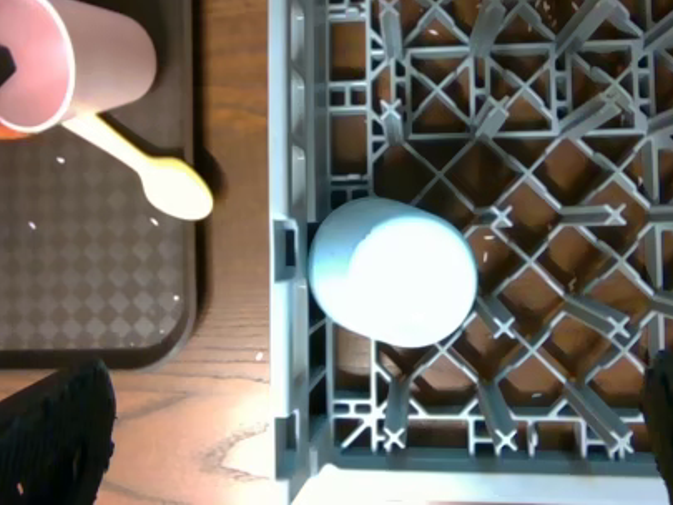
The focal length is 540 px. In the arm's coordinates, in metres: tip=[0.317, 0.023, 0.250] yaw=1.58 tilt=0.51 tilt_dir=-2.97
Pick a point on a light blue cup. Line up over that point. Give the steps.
Light blue cup: at (392, 263)
Spot straight below the gripper: (397, 311)
Offset right in the picture ≈ -0.002 m
Offset up in the picture ≈ 0.020 m
Picture right, in the arm's axes = (cos(yaw), sin(yaw)) = (cos(1.58), sin(1.58)) = (-0.009, 1.000)
Picture up, in the arm's axes = (-sin(yaw), cos(yaw)) = (-1.000, -0.009)
Move = offset right · picture right + offset up · picture up = -0.002 · (-0.009, 1.000) + 0.020 · (-1.000, -0.009) = (-0.020, -0.002) m
Target = tip + move = (0.317, 0.023) + (-0.020, -0.002) = (0.297, 0.021) m
Length of the move = √((-0.020)² + (-0.002)²) = 0.02010 m
Already lined up (within 0.02 m)? 0.02010 ≥ 0.02, so no
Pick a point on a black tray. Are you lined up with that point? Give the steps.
Black tray: at (75, 289)
Spot straight below the gripper: (397, 311)
Offset right in the picture ≈ -0.229 m
Offset up in the picture ≈ -0.004 m
Picture right, in the arm's axes = (cos(yaw), sin(yaw)) = (cos(1.58), sin(1.58)) = (-0.009, 1.000)
Picture up, in the arm's axes = (-sin(yaw), cos(yaw)) = (-1.000, -0.009)
Move = offset right · picture right + offset up · picture up = -0.229 · (-0.009, 1.000) + (-0.004) · (-1.000, -0.009) = (0.006, -0.229) m
Target = tip + move = (0.317, 0.023) + (0.006, -0.229) = (0.323, -0.206) m
Length of the move = √(0.006² + (-0.229)²) = 0.229 m
Lined up (within 0.02 m)? 0.229 ≥ 0.02, so no
